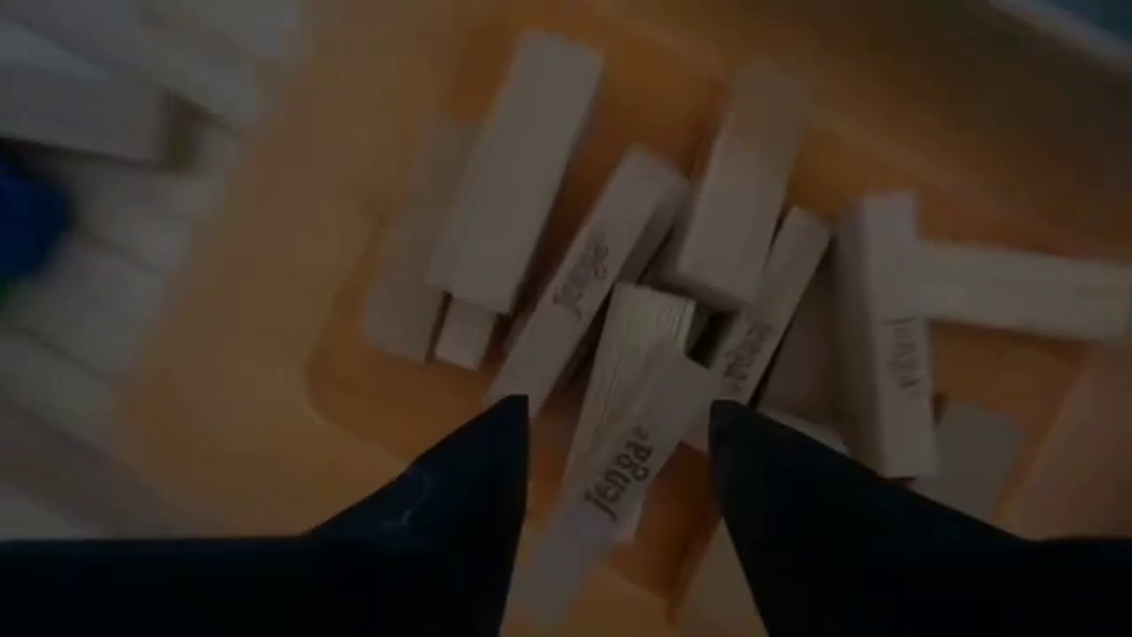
[INFO] depth at the wooden block located at column 540, row 114 (metres): 0.152
[INFO] depth at the small blue square plastic brick located at column 32, row 202 (metres): 0.182
[INFO] the wooden block located at column 540, row 114 longest visible dimension (metres): 0.075
[INFO] the wooden block located at column 540, row 114 aperture needed (metres): 0.025
[INFO] 3D dist the wooden block located at column 540, row 114 to the small blue square plastic brick located at column 32, row 202 (metres): 0.167
